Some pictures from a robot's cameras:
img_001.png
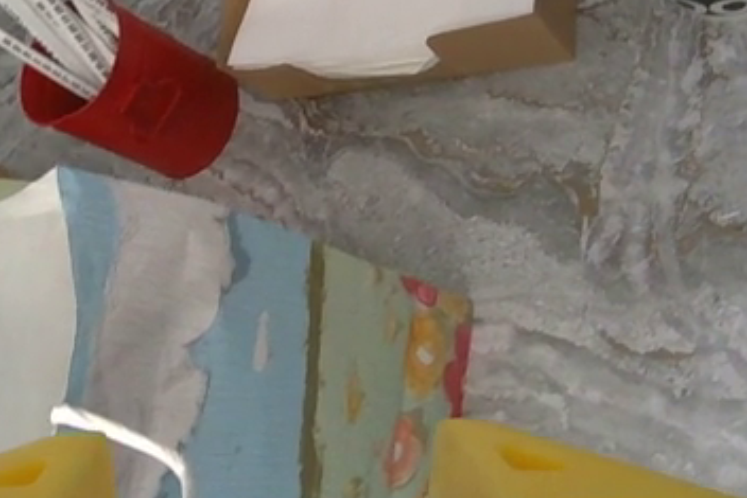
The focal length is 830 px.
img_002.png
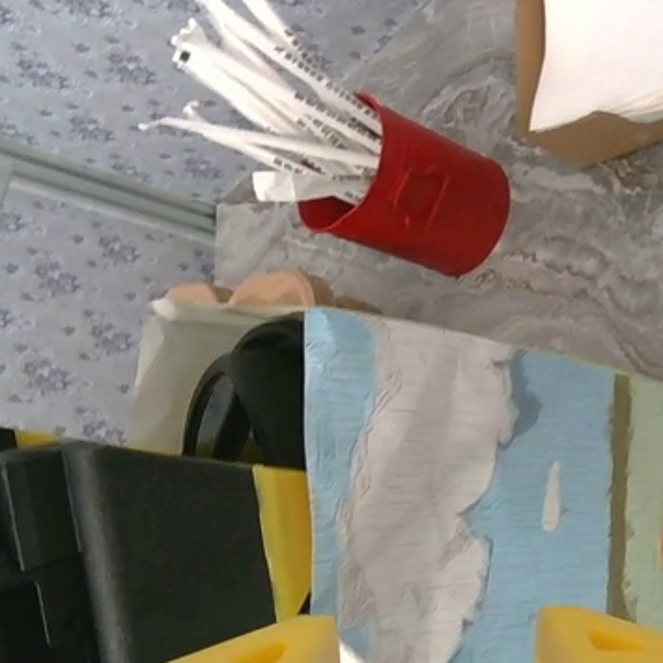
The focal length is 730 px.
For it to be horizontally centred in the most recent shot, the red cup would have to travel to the left.
